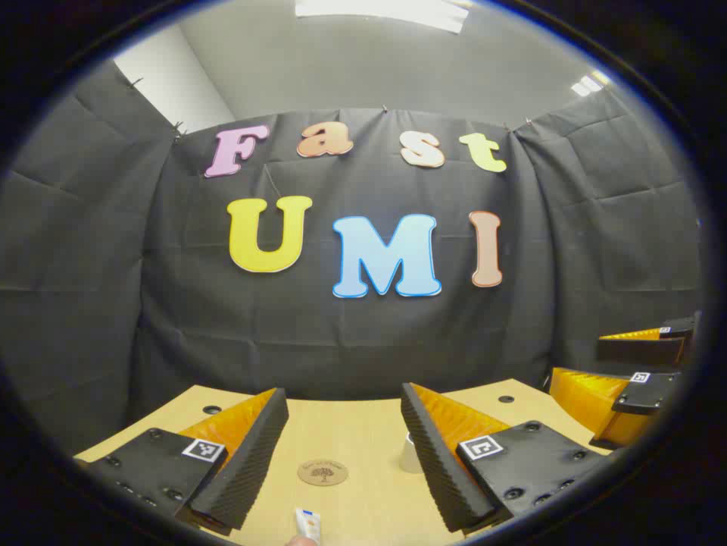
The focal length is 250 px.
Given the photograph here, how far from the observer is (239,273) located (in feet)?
2.926

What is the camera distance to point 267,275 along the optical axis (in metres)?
0.903

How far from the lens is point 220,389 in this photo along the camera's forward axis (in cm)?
83.1

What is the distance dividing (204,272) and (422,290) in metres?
0.922

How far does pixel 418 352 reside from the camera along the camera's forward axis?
3.030 feet

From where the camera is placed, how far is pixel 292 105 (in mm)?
1324

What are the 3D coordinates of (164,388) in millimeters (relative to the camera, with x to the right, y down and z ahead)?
(-1020, 679, 790)

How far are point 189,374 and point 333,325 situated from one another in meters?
0.762

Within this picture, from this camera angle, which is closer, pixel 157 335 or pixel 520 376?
pixel 157 335

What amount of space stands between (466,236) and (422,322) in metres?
0.465

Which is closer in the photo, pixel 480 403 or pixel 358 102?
pixel 480 403

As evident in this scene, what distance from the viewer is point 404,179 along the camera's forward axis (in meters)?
0.994

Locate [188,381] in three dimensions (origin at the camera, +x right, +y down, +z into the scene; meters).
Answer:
(-0.827, 0.588, 0.816)

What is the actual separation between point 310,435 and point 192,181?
1.296 meters

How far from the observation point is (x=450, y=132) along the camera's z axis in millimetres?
1050

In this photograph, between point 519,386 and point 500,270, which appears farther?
point 500,270

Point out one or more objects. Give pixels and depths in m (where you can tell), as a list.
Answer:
- white cup (410, 453)
- table (344, 432): 0.496 m

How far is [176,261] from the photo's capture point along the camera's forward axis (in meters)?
0.864
